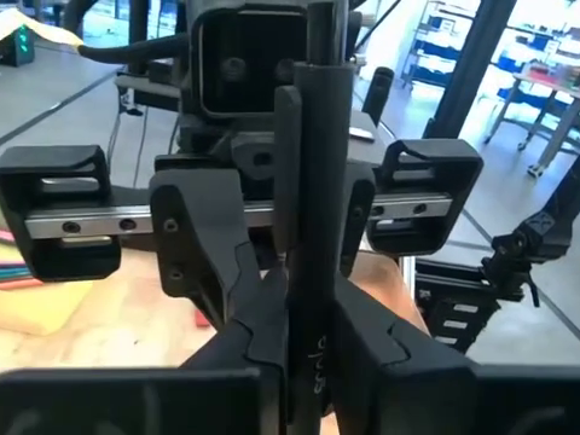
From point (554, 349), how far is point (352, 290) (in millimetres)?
2442

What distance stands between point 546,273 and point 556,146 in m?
2.43

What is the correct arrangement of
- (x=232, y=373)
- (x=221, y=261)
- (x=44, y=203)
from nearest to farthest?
(x=232, y=373), (x=221, y=261), (x=44, y=203)

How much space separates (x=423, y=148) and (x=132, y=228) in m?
0.12

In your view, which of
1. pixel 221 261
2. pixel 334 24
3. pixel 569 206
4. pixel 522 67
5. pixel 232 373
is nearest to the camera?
pixel 232 373

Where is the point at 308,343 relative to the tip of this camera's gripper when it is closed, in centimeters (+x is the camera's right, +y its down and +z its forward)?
(0.0, 0.8, -2.3)

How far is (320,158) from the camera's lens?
7.4cm

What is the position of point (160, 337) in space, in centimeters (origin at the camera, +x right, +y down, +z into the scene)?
(-16.7, 15.4, 48.9)

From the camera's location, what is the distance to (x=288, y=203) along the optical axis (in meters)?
0.08

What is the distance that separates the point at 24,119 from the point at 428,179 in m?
3.73

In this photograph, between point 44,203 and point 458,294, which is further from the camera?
point 458,294

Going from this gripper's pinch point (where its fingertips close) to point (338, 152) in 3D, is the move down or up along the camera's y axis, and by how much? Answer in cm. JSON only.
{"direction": "up", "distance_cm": 3.2}

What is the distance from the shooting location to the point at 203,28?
5.40 inches

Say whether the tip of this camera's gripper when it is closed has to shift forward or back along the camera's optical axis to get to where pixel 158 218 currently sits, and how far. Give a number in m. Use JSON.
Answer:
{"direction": "forward", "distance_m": 0.026}

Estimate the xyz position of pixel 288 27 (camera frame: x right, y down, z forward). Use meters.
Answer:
(-0.001, -0.068, 0.140)

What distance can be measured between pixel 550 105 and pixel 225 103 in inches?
221.85

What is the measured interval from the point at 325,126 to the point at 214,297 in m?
0.08

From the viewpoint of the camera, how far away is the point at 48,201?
0.15 metres

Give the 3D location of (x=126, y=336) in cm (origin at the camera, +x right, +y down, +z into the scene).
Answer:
(-20.7, 15.0, 47.8)

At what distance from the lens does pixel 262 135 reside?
158 mm

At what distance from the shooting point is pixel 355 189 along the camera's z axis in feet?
0.54

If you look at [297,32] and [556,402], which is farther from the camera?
[297,32]

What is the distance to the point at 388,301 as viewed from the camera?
2.083 ft

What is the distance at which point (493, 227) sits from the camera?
3.06 metres

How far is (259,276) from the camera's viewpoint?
121mm

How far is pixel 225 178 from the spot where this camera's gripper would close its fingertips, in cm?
5.3

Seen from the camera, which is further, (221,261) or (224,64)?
(224,64)
